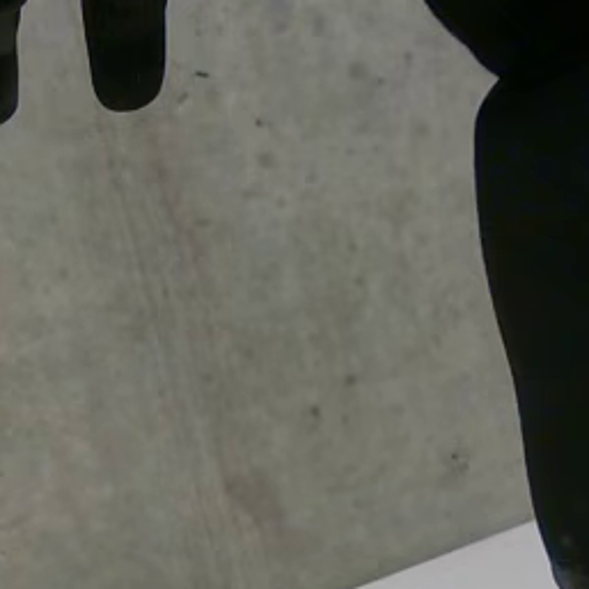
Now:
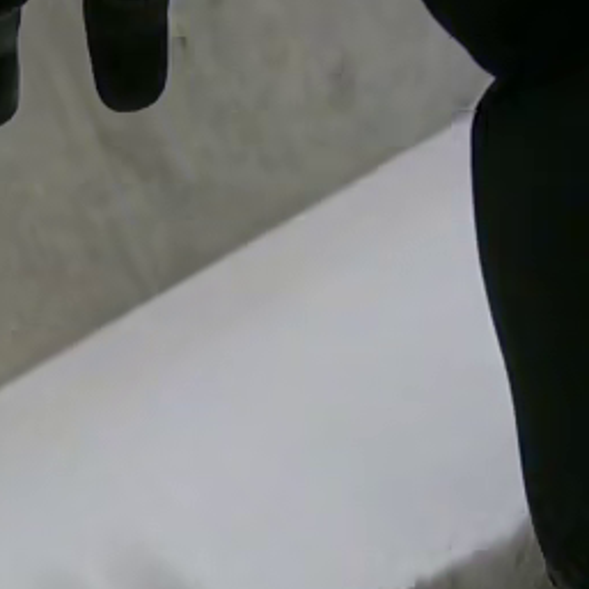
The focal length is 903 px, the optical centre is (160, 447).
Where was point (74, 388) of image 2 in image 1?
out of view
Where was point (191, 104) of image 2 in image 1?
[313, 465]
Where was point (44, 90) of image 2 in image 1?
[187, 439]
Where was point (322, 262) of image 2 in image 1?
out of view
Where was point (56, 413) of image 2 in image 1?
out of view
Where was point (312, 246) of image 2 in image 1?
out of view
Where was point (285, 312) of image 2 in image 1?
out of view
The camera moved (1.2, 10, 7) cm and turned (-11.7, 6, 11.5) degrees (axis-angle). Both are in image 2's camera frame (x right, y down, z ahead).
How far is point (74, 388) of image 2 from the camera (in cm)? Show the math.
In image 1: out of view, so can't triangulate
Depth by eye ≈ 57.5 cm
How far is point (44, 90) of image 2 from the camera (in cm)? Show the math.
In image 1: (187, 439)
Lens distortion: small
Corrected for the turn = (187, 439) rotated by (11.7, -6, -11.5) degrees = (71, 257)
Disparity in y = 257 − 90 = 167 px
Pixels from centre = 257 − 447 = -190 px
Depth = (focal length × move down − pixels from centre × move ahead) / disparity = (903 × 10 − (-190) × 7) / 167 = (9030 − (-1330)) / 167 = 10360 / 167 = 62.0 cm
